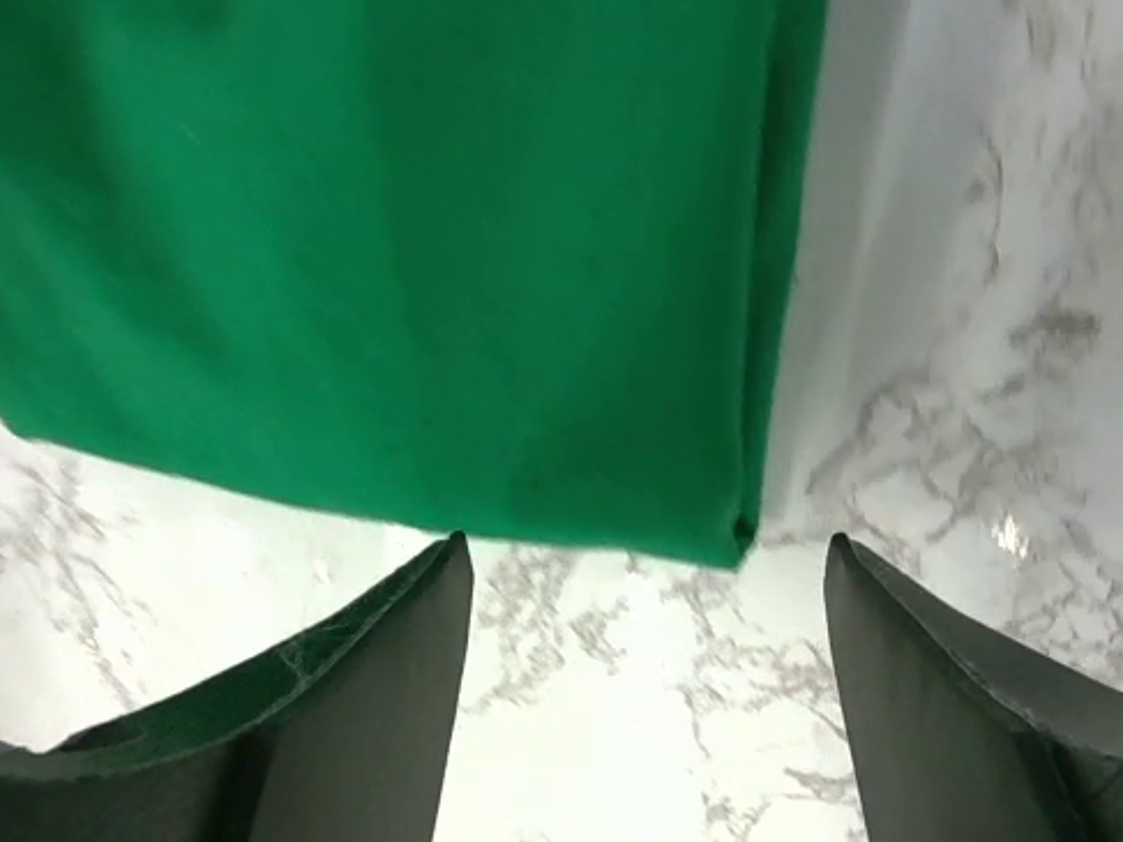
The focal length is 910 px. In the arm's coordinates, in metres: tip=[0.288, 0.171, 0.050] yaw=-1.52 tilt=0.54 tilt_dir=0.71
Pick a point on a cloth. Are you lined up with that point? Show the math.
Cloth: at (372, 199)
Spot straight below the gripper: (665, 534)
Gap right in the image ≈ -0.043 m
Gap up in the image ≈ 0.057 m
Image right, in the arm's axes = (cos(yaw), sin(yaw)) = (cos(-1.52), sin(-1.52)) = (0.051, -0.999)
Image up, in the arm's axes = (-sin(yaw), cos(yaw)) = (0.999, 0.051)
Move = gap right × image right + gap up × image up = -0.043 × (0.051, -0.999) + 0.057 × (0.999, 0.051) = (0.055, 0.046) m
Target = tip + move = (0.288, 0.171) + (0.055, 0.046) = (0.343, 0.217) m
Distance to move = √(0.055² + 0.046²) = 0.072 m
Lined up (within 0.02 m)? 0.072 ≥ 0.02, so no
